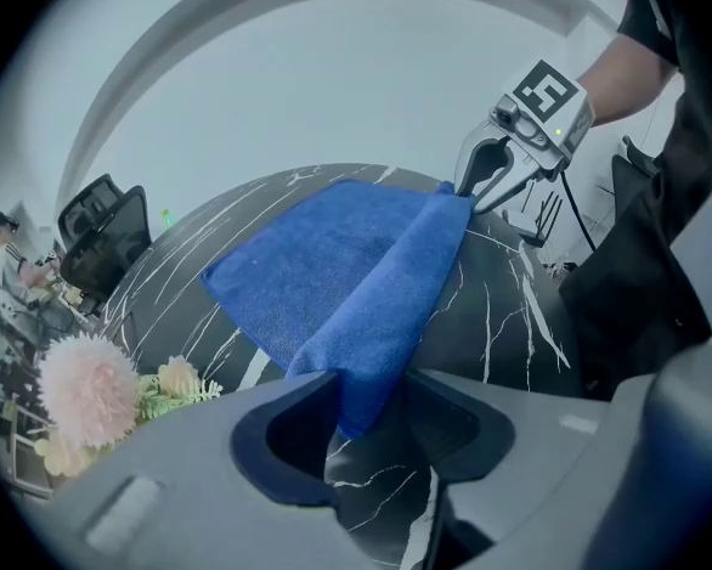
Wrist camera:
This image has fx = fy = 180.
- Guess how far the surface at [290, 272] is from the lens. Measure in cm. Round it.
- About 18 cm.
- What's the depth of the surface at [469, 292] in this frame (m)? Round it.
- Estimated at 0.14 m.
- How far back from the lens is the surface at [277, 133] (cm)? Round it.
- The camera is 60 cm from the surface at [277, 133].
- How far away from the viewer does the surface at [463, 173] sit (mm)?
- Roughly 196 mm from the viewpoint.
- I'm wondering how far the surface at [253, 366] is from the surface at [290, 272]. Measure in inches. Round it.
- Somewhere around 4 in.
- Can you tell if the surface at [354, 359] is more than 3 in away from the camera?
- Yep
